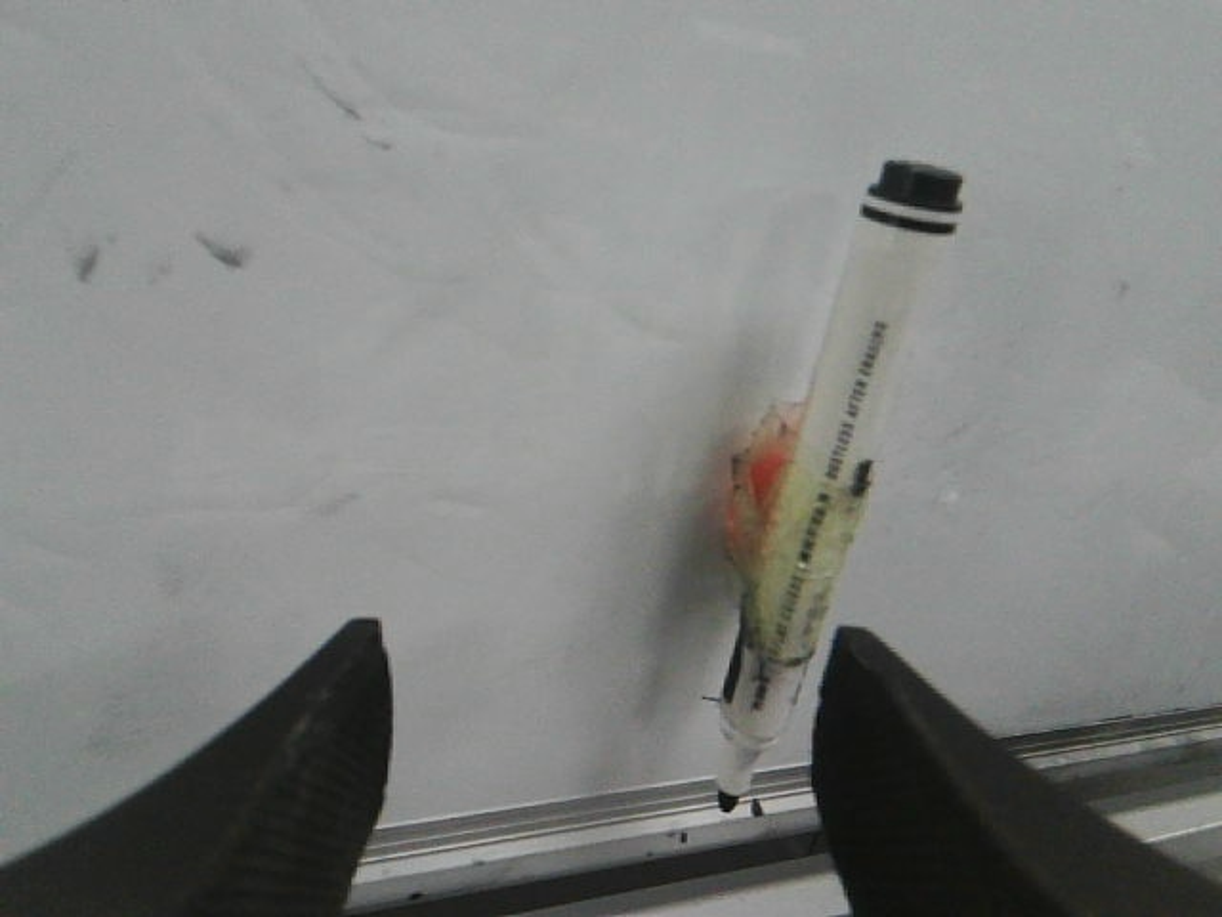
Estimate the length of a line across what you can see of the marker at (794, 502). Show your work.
Actual size ≈ 11.4 cm
Edge pixels: (722, 725), (905, 160)
Size in pixels = √((905 − 722)² + (725 − 160)²) = 594 px
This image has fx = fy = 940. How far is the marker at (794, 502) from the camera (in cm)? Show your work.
Distance from the camera = focal length × actual size ÷ size in pixels = 940 × 11.4 ÷ 594 = 18.0 cm
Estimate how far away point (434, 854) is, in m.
0.202
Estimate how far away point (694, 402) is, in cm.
17.7
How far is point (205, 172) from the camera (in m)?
0.131
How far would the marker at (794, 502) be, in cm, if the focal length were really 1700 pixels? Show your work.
Distance from the camera = focal length × actual size ÷ size in pixels = 1700 × 11.4 ÷ 594 = 32.6 cm
